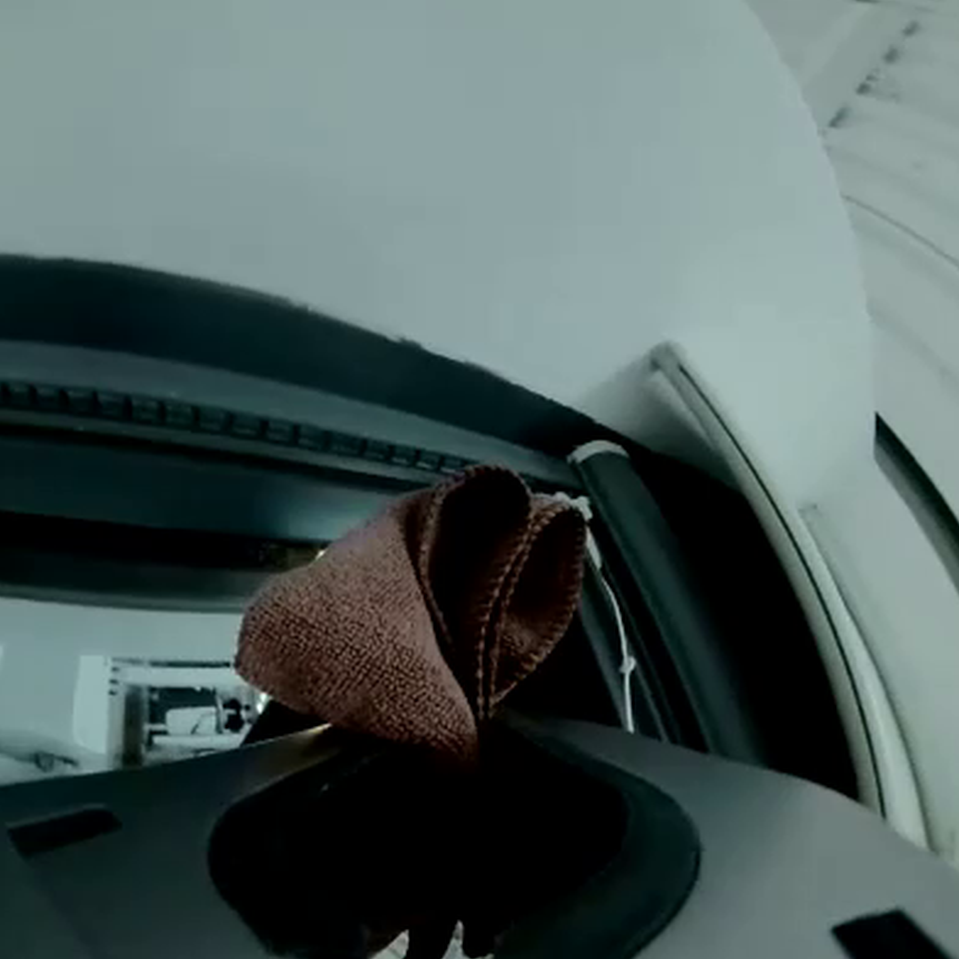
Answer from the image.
[request] How wide is the reddish-brown knit cloth from the gripper's point of view?
(1) 13.4 centimetres
(2) 6.5 centimetres
[reply] (2) 6.5 centimetres
